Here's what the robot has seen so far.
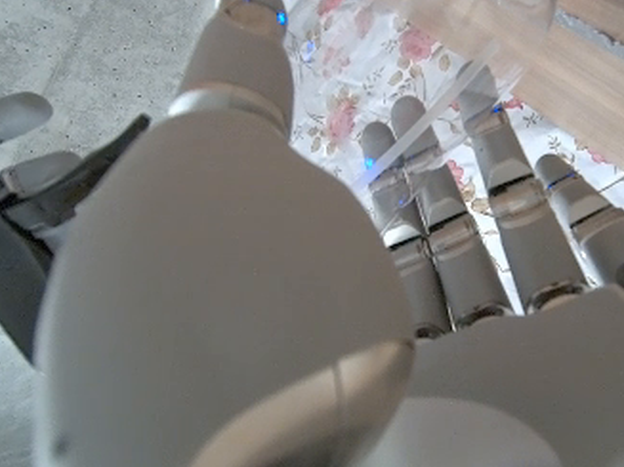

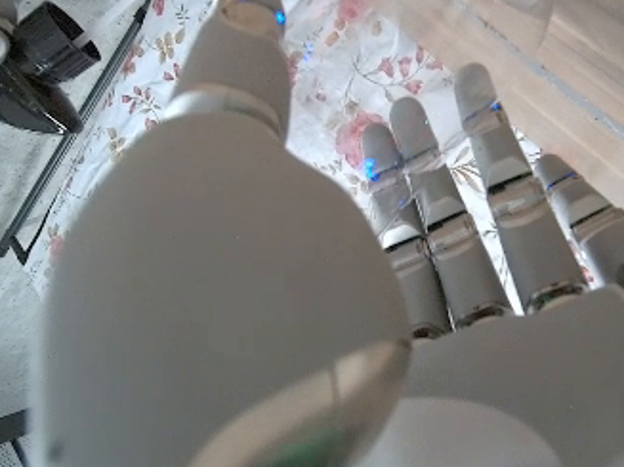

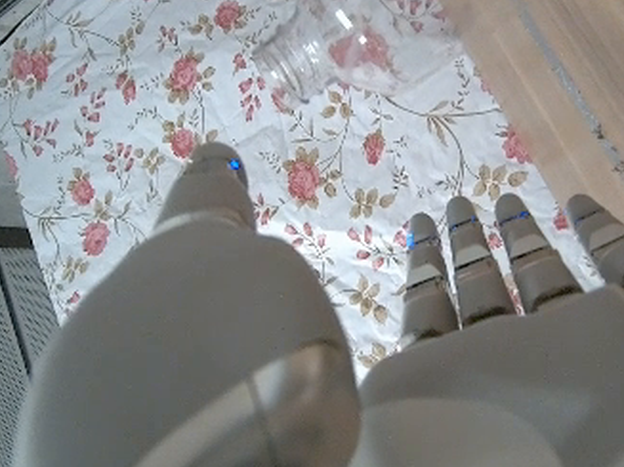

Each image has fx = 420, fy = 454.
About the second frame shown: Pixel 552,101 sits 27 cm from the camera.
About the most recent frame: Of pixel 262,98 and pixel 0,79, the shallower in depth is pixel 262,98.
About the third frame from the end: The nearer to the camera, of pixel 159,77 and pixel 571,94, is pixel 571,94.
